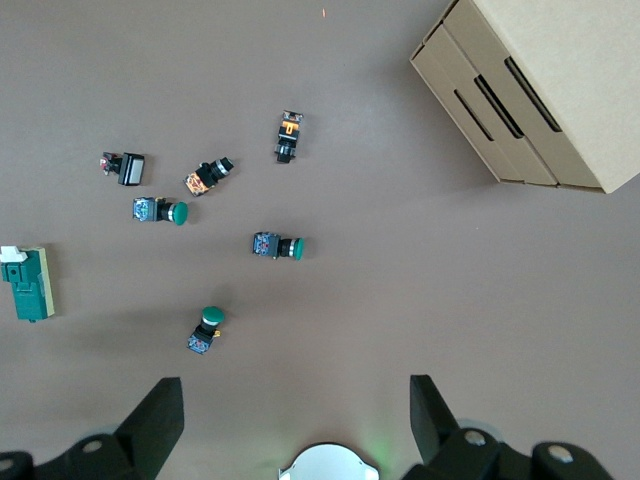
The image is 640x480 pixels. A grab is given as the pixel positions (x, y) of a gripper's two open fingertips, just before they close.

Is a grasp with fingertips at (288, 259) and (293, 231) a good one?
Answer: Yes

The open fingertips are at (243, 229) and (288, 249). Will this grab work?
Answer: No

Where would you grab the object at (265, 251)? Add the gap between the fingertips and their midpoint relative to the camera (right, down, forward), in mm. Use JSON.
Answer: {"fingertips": [[277, 260], [281, 228]], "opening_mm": 55, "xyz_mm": [-71, 5, 641]}

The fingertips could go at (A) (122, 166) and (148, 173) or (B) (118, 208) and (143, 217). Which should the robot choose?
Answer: A

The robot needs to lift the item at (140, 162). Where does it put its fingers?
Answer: [[117, 166], [153, 171]]

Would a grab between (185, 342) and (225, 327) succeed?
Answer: Yes

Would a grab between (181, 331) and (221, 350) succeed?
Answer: Yes

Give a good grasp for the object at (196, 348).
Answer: [[194, 320], [224, 335]]

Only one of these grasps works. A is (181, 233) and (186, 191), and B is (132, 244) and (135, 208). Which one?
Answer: A

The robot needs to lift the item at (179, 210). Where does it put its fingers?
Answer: [[163, 224], [165, 192]]

